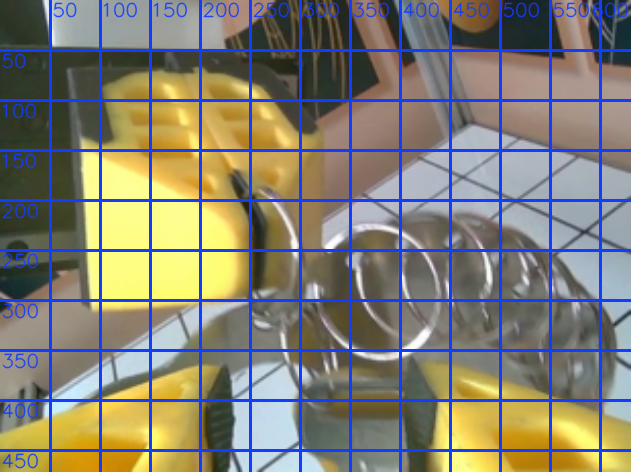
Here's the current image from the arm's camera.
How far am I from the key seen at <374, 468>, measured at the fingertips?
19 mm

